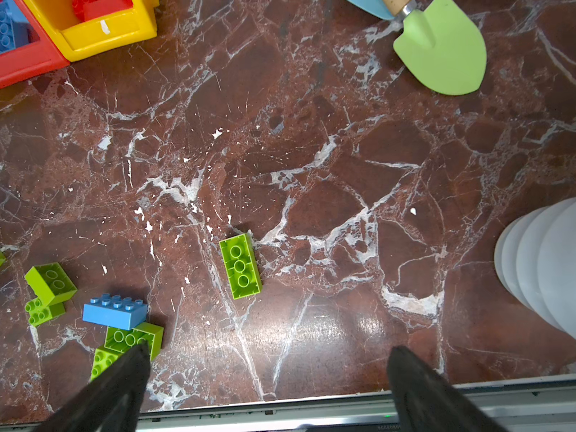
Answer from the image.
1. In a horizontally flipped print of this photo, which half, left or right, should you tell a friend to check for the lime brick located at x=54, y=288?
Right
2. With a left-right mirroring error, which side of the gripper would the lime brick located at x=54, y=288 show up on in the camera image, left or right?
Right
